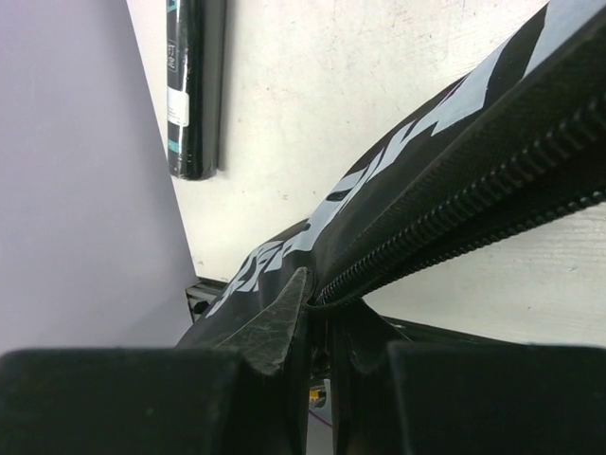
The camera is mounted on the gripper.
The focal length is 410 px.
Input: is the surface at (12,362) closer than 69 mm to the camera
Output: yes
Input: Give me the depth of the surface at (119,336). A rough figure will do.
Output: 710 mm
Input: Judging from the image, how far is the surface at (254,202) from the surface at (311,287)? A rough figure will do.
Output: 445 mm
